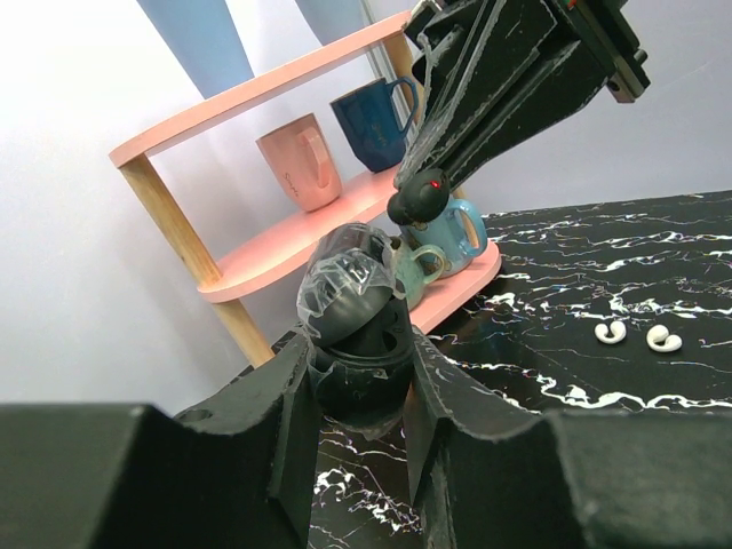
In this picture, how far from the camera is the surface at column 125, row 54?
59.9 cm.
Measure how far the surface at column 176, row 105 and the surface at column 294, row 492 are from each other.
69.1 cm.
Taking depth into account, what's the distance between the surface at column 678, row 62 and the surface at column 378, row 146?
41.3 cm.
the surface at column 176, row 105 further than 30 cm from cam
Yes.
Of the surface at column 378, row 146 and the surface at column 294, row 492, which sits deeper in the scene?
The surface at column 378, row 146.
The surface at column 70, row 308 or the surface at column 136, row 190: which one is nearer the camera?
The surface at column 136, row 190.
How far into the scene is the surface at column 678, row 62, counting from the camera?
58.4 cm.
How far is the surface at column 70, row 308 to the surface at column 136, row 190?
22.8 cm.
